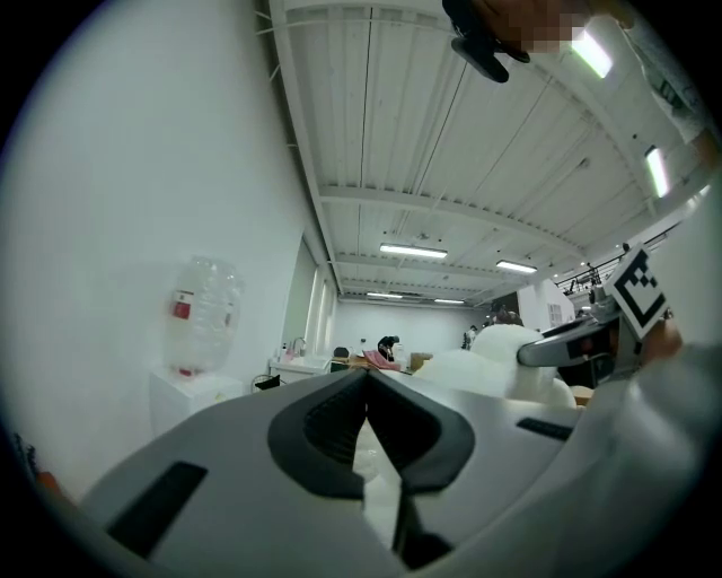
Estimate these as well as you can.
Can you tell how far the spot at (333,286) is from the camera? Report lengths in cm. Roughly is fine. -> 451cm
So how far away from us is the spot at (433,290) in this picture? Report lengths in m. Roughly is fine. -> 4.60m
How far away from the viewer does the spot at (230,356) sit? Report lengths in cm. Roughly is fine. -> 88cm
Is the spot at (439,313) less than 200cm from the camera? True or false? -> false
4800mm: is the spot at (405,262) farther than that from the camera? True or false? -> false
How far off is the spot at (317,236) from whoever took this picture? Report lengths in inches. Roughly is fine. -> 108in
